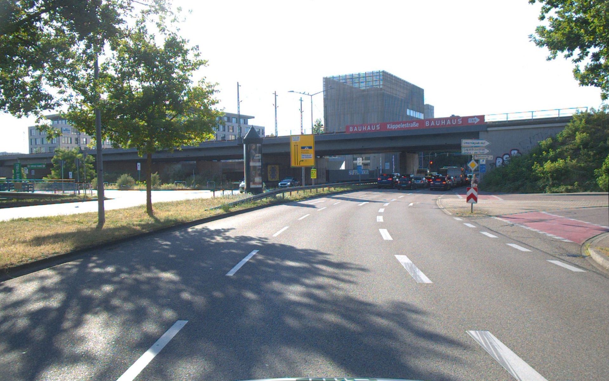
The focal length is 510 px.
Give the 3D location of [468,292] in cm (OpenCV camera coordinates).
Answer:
(237, 150, 766)

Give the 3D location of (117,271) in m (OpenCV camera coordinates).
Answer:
(-3.27, 1.37, 8.73)

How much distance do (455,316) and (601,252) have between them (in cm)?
701

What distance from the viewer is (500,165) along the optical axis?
5665 cm

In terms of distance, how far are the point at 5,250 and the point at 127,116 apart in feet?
35.8

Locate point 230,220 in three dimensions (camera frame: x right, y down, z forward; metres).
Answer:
(-3.13, 1.25, 20.30)

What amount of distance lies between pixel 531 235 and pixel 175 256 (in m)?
11.2

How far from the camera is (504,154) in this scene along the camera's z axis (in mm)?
56473

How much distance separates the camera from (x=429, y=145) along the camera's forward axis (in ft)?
211

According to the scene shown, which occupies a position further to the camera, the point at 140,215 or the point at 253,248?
the point at 140,215

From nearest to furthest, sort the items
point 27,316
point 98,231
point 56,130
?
1. point 27,316
2. point 56,130
3. point 98,231

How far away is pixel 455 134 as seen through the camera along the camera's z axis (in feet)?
201

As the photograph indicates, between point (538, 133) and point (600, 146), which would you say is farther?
point (538, 133)

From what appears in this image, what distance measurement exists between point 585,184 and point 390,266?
3807 cm

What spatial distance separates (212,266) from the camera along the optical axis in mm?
9489

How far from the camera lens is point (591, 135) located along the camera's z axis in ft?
158

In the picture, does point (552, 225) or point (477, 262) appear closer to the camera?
point (477, 262)

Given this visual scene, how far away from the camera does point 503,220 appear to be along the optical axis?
21.4m

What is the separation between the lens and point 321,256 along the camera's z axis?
36.2 feet

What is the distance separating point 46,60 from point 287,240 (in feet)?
23.2

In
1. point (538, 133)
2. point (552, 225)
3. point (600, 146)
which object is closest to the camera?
point (552, 225)

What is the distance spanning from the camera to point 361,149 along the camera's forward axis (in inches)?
2873

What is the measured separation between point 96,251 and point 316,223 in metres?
9.71
